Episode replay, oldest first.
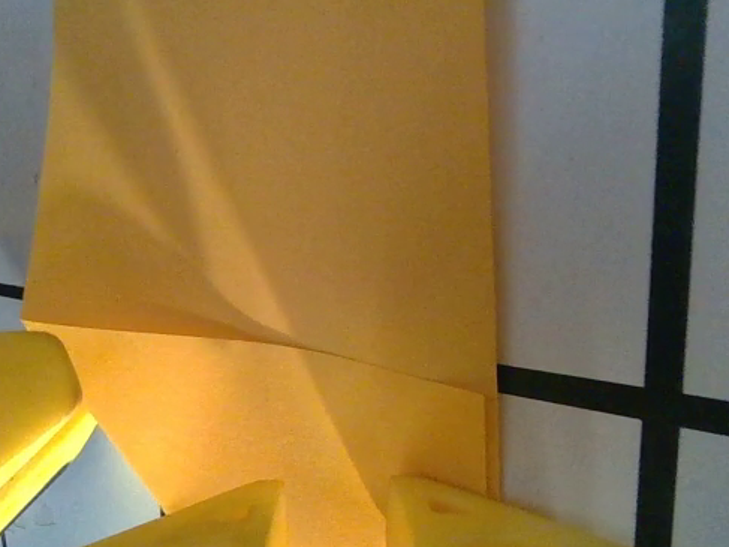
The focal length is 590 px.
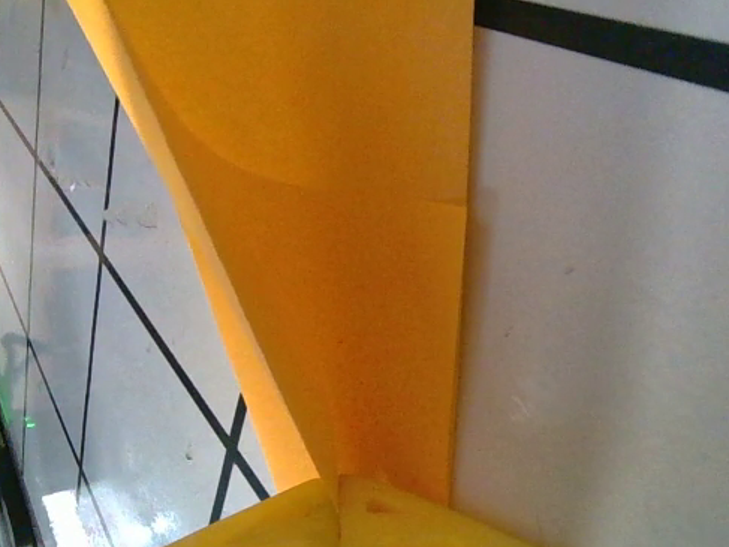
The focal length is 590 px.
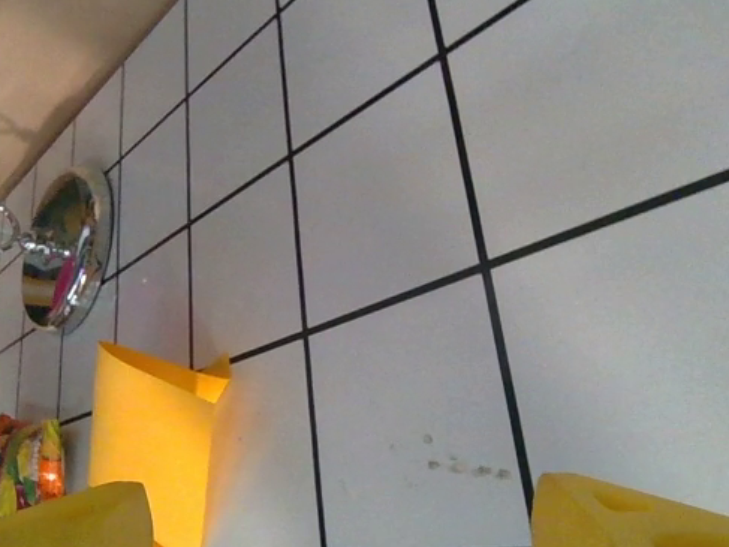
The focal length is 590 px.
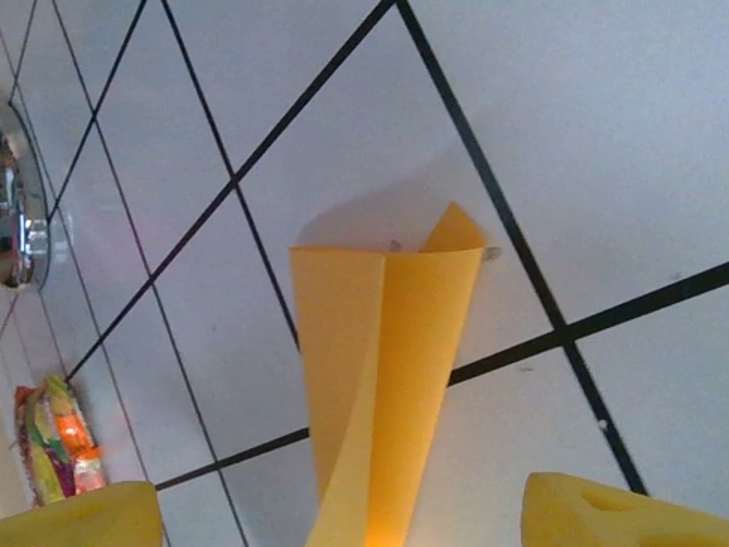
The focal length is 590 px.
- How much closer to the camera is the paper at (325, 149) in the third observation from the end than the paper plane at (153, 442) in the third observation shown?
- 220 millimeters
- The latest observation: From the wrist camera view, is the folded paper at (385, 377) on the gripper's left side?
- Nope
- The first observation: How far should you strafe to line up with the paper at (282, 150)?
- Left: 9 millimeters
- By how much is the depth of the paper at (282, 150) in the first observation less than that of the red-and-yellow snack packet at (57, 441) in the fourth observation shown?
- 316 millimeters
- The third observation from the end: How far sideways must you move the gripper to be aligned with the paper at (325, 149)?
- Left: 2 millimeters
